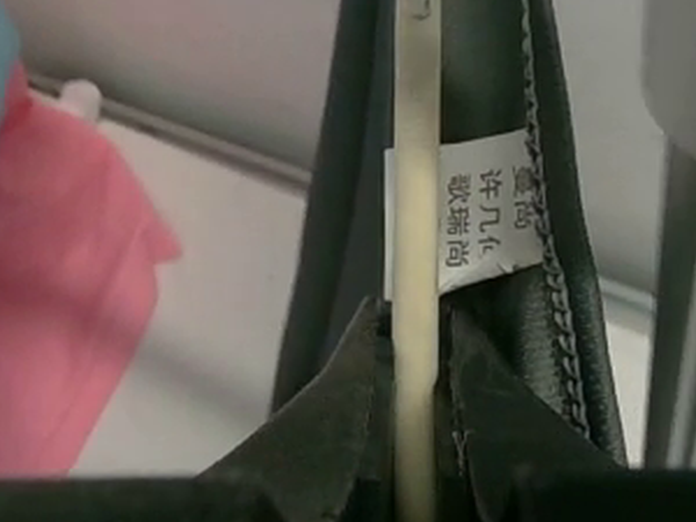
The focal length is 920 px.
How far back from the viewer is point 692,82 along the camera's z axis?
0.278 ft

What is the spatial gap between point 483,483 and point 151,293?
616 millimetres

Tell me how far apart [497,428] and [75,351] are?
1.976 feet

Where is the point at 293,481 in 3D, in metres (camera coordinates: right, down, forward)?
(-0.005, 0.019, 0.081)

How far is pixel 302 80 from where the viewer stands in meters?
0.673

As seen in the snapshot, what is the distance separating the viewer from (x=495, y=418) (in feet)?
0.310

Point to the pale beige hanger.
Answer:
(418, 80)

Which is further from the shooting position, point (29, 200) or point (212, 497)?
point (29, 200)

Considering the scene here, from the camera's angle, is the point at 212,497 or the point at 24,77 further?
the point at 24,77

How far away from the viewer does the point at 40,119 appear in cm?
75.1

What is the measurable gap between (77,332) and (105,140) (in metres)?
0.171

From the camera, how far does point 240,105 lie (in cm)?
74.4

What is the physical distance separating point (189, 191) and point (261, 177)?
0.057 meters

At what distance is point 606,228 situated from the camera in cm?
62.1

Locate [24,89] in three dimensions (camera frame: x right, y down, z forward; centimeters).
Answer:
(-26.3, -14.1, 75.6)

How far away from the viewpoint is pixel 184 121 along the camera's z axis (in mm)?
811

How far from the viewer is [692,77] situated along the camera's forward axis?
85mm

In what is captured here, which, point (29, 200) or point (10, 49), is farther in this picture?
point (29, 200)
